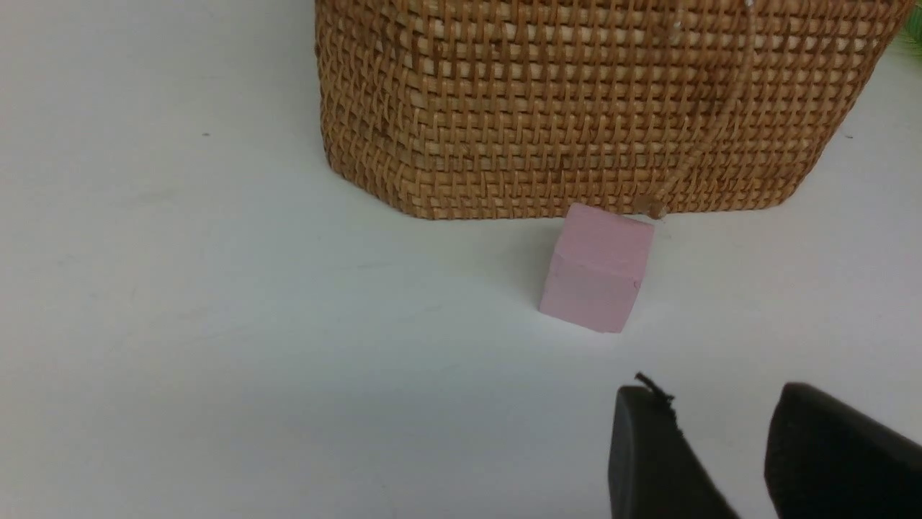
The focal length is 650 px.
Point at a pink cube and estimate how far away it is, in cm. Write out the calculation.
Position in the image: (594, 270)
Edge pixels: (580, 325), (613, 214)
Size in the image = √((613 − 580)² + (325 − 214)²) = 116 px
Physical size ≈ 4.7 cm
Distance = focal length × physical size ÷ size in the image = 650 × 4.7 ÷ 116 = 26.3 cm
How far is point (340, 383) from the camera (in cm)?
23.7
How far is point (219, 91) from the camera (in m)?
0.360
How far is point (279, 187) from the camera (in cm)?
30.9
